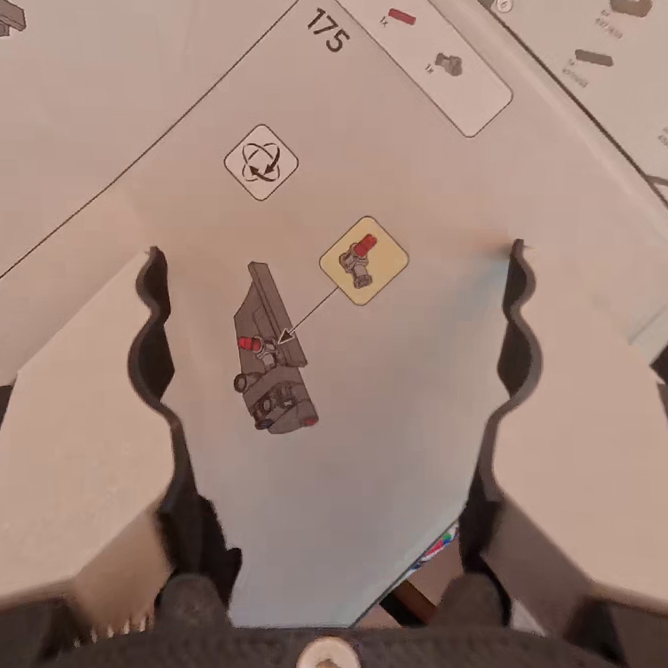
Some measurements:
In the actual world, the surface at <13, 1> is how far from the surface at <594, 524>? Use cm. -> The estimated distance from the surface at <594, 524> to the surface at <13, 1> is 16.8 cm.
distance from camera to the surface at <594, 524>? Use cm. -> The depth of the surface at <594, 524> is 6.9 cm.
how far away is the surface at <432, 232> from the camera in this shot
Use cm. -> The depth of the surface at <432, 232> is 14.5 cm.
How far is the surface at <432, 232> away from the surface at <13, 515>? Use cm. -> A straight line from the surface at <432, 232> to the surface at <13, 515> would be 11.2 cm long.
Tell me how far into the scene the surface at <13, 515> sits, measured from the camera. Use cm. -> The photo places the surface at <13, 515> at a depth of 6.9 cm.
